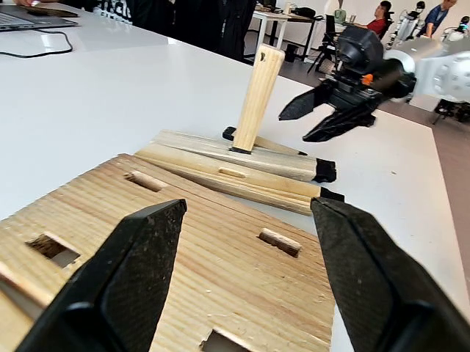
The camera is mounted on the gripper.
<question>To grasp the crossbar, what opening width is needed?
[a] 0.055 metres
[b] 0.027 metres</question>
<answer>[b] 0.027 metres</answer>
